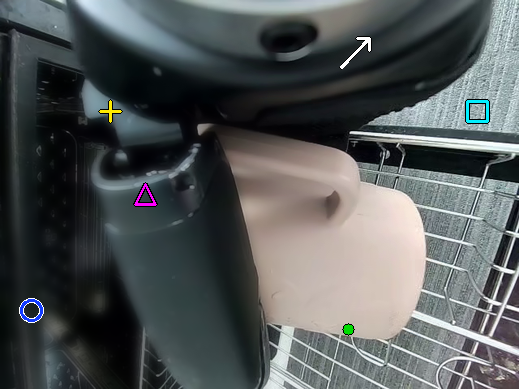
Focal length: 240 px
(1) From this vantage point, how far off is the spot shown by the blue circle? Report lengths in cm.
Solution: around 17.0 cm
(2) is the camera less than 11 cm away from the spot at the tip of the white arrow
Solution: yes
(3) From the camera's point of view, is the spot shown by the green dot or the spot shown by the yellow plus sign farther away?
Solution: the spot shown by the green dot
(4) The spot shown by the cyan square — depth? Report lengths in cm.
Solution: around 49.7 cm
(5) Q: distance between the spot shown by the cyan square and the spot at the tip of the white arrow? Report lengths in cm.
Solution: around 64.1 cm
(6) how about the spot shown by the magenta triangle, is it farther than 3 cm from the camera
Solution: yes
